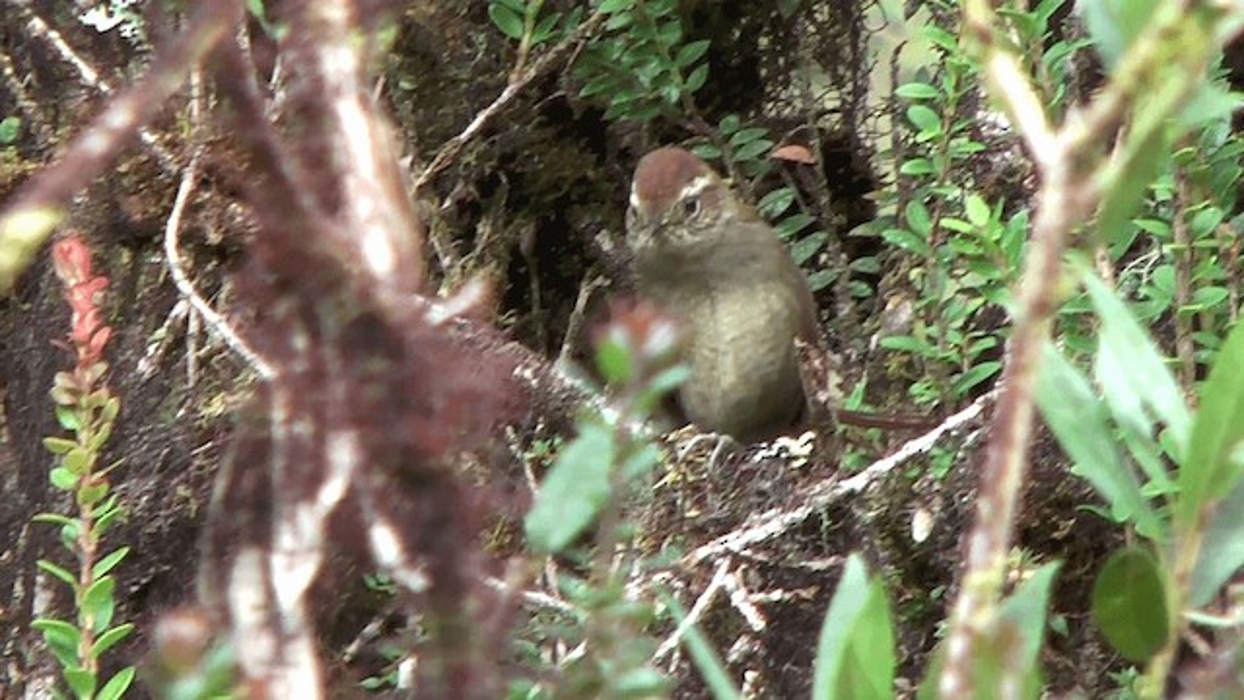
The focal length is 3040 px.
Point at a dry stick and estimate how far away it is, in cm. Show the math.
Pixel: (827, 494)
Edges: (683, 564), (990, 401)
Span in pixels = √((990 - 683)² + (564 - 401)²) = 348 px
True span ≈ 8.6 cm
Depth = focal length · true span / span in pixels = 3040 · 8.6 / 348 = 75.1 cm
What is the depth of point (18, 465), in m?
0.820
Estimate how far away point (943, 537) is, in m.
0.766
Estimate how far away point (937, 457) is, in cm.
75.9
